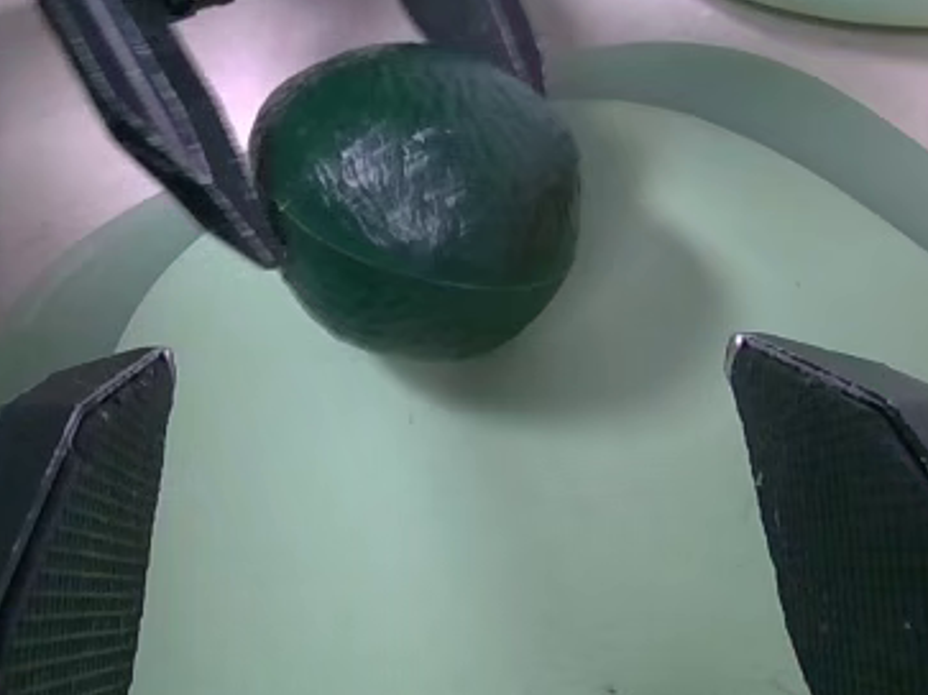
How wide do my fingers need to spread to hold the avocado, in meters?
0.056
